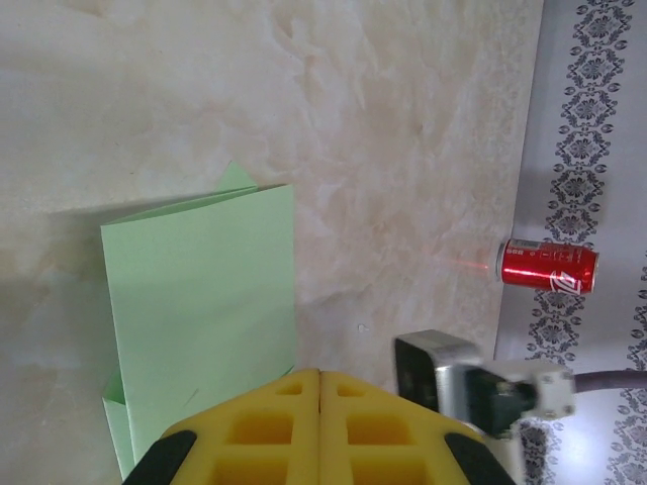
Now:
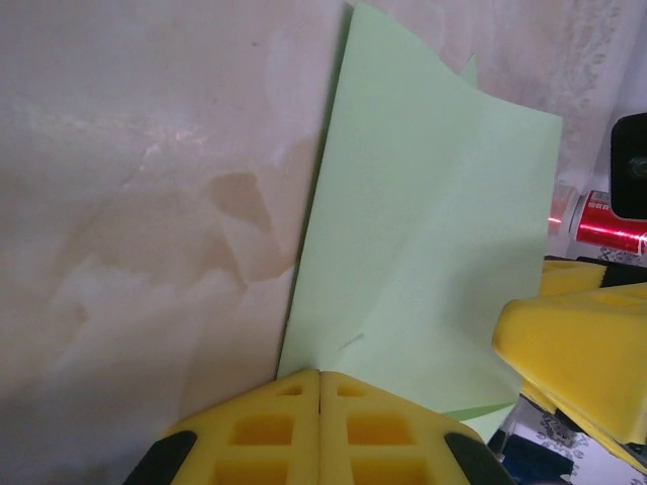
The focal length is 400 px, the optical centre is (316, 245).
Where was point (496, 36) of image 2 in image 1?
[323, 142]
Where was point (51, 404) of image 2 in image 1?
[32, 330]
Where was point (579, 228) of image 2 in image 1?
[503, 272]
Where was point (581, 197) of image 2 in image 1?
[502, 245]
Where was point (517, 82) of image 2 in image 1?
[358, 165]
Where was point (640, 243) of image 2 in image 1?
[551, 280]
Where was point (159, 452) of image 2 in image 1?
on the gripper
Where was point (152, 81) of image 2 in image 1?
[81, 193]
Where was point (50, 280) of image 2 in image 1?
[35, 273]
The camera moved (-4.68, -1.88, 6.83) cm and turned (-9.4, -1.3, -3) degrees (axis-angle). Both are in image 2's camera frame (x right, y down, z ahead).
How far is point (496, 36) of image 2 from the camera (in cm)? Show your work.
In image 1: (323, 142)
Lens distortion: small
Without the rotation = (323, 142) rotated by (9.4, 1.3, 3) degrees = (340, 69)
Shift in x = 340 - 496 = -156 px
Pixels from centre = 340 - 316 = 24 px
Depth = (focal length × move right - pixels from centre × move ahead) / shift = (400 × (-4.68) - 24 × 6.83) / (-156) = (-1872 - 163.92) / (-156) = -2035.92 / (-156) = 13.1 cm
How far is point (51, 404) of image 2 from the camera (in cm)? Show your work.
In image 1: (32, 330)
Lens distortion: small
Without the rotation = (32, 330) rotated by (9.4, 1.3, 3) degrees = (48, 248)
Shift in y = 248 - 404 = -156 px
Pixels from centre = 248 - 245 = 3 px
Depth = (focal length × move down - pixels from centre × move ahead) / shift = (400 × (-1.88) - 3 × 6.83) / (-156) = (-752 - 20.49) / (-156) = -772.49 / (-156) = 5.0 cm
